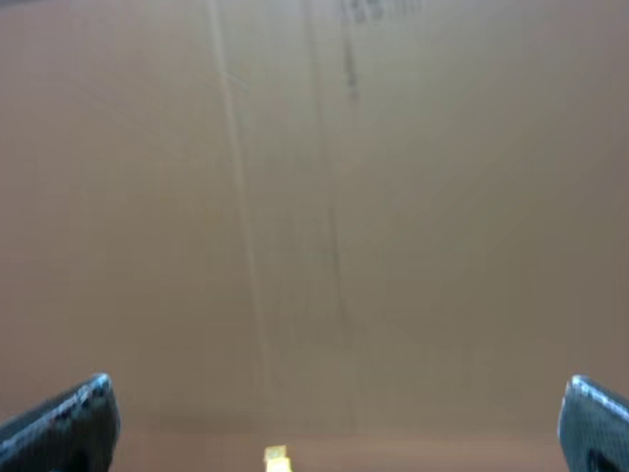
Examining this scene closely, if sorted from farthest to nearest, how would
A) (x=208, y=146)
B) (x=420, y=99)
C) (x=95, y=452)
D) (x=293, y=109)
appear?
(x=208, y=146) > (x=293, y=109) > (x=420, y=99) > (x=95, y=452)

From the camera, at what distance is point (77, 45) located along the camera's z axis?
0.741 meters

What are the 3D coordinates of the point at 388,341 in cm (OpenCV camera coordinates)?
(11.1, 15.8, 68.3)

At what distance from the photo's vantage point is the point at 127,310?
81.8 centimetres

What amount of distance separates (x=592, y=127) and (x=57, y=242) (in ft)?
2.837

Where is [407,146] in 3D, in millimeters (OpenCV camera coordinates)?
(128, -122, 617)

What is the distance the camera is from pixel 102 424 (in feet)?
0.300

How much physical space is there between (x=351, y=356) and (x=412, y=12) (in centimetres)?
49.6

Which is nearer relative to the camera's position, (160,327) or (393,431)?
(393,431)

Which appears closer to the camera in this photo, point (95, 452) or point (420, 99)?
point (95, 452)

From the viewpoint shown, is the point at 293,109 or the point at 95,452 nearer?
the point at 95,452

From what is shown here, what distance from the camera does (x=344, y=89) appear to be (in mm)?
628

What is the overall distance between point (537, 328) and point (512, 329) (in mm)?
33

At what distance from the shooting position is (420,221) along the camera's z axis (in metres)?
0.633

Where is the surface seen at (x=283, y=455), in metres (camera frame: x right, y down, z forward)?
(-0.047, 0.338, 0.707)

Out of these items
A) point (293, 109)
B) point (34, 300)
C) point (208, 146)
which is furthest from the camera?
point (34, 300)

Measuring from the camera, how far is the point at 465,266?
0.627m

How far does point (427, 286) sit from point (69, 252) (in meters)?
0.624

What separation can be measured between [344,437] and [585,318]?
40.1cm

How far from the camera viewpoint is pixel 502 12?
550 mm

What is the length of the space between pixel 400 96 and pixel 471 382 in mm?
419

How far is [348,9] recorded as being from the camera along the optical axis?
1.984 ft

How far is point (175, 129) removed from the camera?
0.717m
